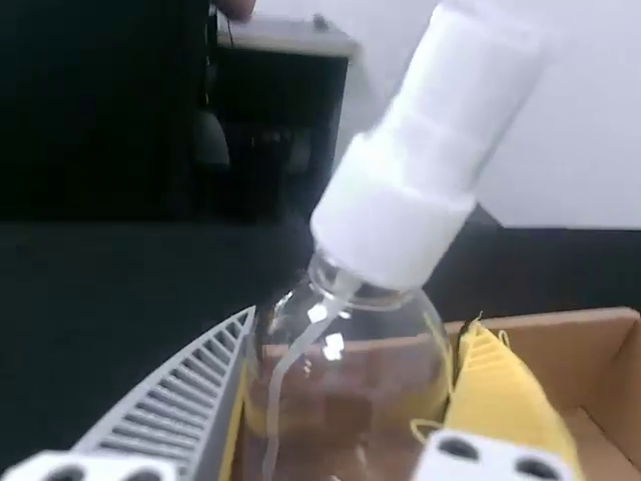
Q: From the camera's point of view, which is nearer: point (x=618, y=291) or point (x=126, y=323)? Return JSON.
A: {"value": "point (x=126, y=323)"}
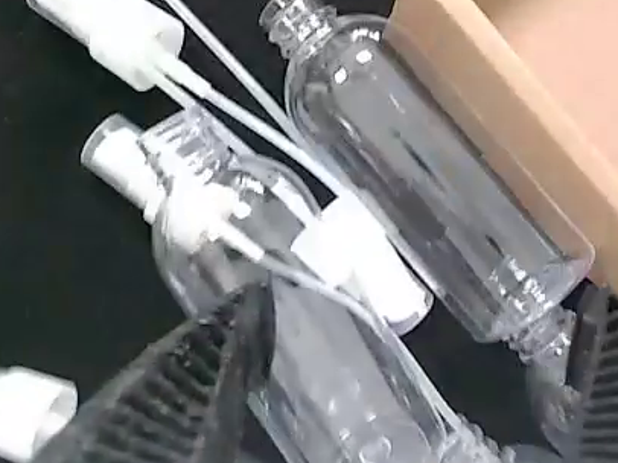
Q: From the camera's point of view, which is nearer: point (x=245, y=314) or point (x=344, y=215)? Return JSON.
A: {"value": "point (x=245, y=314)"}
